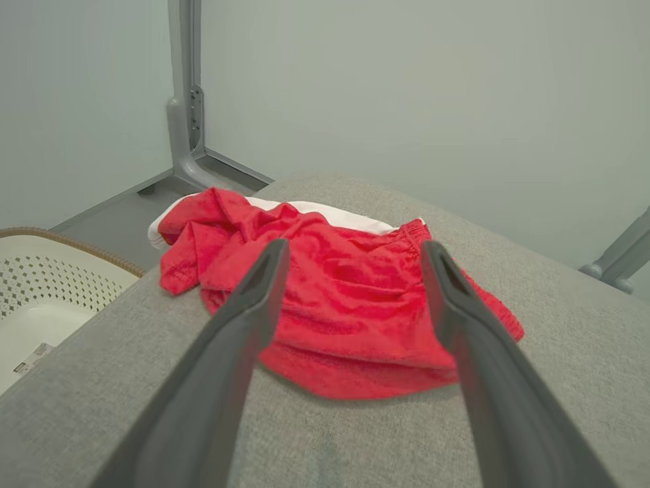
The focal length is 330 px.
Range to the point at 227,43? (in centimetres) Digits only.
72.1
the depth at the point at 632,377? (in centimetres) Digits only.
25.1
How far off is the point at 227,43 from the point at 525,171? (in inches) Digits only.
26.7
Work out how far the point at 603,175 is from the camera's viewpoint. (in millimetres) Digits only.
532
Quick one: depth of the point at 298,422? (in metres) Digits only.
0.191
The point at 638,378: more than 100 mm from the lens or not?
yes
